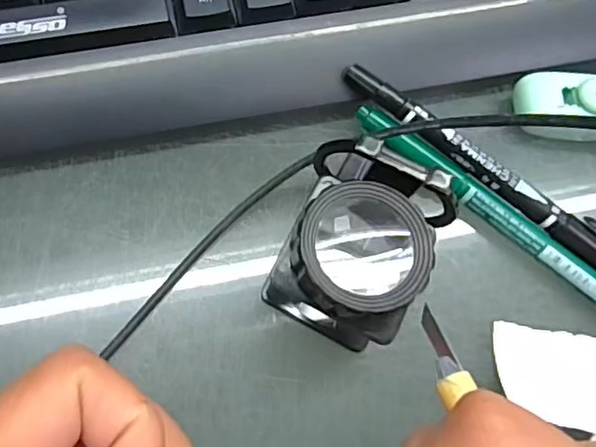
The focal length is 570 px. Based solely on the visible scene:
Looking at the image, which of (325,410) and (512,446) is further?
(325,410)

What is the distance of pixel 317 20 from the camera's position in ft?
0.741

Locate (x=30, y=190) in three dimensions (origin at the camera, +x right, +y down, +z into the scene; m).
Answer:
(-0.104, -0.013, 0.209)

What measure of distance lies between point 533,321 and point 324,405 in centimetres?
8.2

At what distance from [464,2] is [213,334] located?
16.7 cm

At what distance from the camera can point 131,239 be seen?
210mm

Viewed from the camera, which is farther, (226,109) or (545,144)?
(545,144)

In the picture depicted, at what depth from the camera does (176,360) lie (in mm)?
202

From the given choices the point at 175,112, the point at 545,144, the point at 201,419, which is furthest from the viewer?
the point at 545,144

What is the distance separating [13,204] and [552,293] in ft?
0.671

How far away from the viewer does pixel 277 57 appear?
22.2 cm

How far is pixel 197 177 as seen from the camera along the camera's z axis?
8.72 inches

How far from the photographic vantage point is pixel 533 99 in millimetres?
241

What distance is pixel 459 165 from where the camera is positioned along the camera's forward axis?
226mm

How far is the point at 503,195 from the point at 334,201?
8.5 cm

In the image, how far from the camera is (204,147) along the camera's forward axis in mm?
226

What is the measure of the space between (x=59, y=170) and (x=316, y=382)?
0.123 meters

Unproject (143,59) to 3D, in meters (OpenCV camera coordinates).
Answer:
(-0.060, -0.063, 0.208)

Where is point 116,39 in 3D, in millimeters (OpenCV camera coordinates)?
(-70, -71, 205)

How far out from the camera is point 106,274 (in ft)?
0.674

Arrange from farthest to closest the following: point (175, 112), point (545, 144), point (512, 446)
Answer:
point (545, 144) → point (175, 112) → point (512, 446)

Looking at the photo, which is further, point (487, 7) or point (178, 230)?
point (487, 7)
